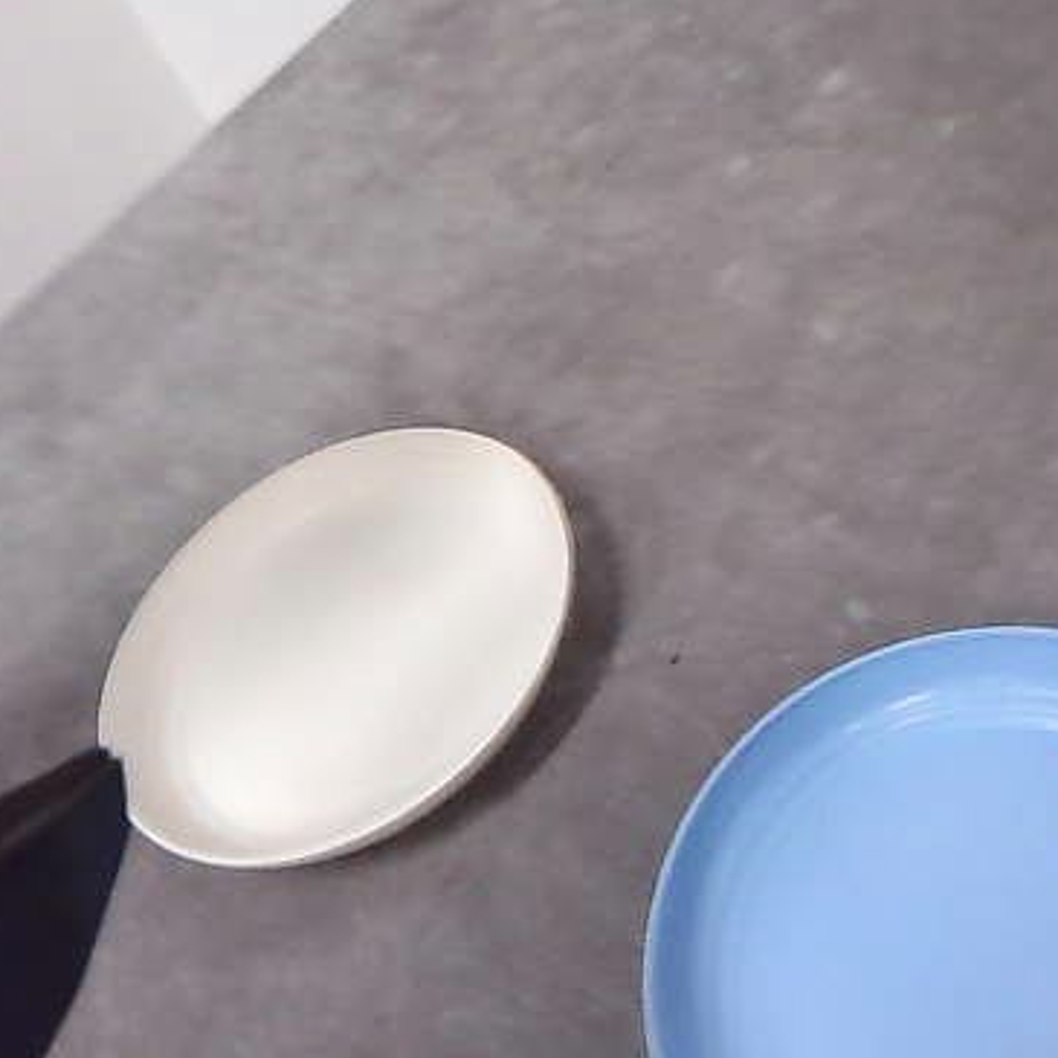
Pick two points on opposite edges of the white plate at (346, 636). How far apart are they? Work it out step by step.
Real size: about 19.9 cm
Opposite edges: (150, 839), (529, 460)
Size in pixels = sqrt((529 - 150)^2 + (839 - 460)^2) = 536 px
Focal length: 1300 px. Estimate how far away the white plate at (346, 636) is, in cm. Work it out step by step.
Distance = focal length * real size / size in pixels = 1300 * 19.9 / 536 = 48.3 cm
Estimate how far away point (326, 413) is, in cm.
63.6
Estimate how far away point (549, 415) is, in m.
0.579
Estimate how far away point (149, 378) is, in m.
0.706
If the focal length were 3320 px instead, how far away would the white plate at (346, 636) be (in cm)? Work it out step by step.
Distance = focal length * real size / size in pixels = 3320 * 19.9 / 536 = 123.3 cm
